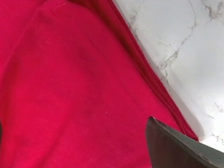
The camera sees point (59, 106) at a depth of 8.1 in.
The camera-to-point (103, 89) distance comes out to 7.4 in.
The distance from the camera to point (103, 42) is 6.8 in.
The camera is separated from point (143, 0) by 6.3 in.
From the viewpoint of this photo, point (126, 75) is 7.0 in away.
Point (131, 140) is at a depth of 7.8 in.
